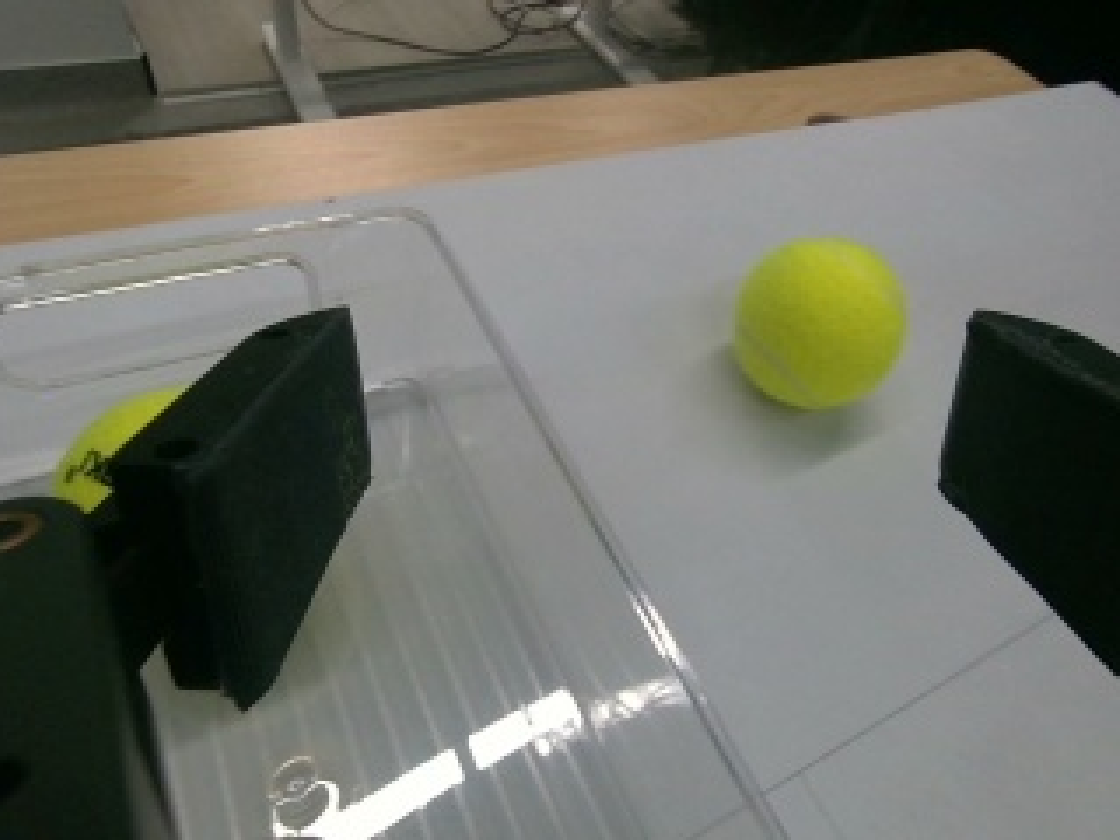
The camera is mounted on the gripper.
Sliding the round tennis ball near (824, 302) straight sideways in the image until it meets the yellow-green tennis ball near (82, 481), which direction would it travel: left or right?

Left

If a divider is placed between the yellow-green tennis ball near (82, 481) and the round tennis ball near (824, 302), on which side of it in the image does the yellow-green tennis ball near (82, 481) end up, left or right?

Left

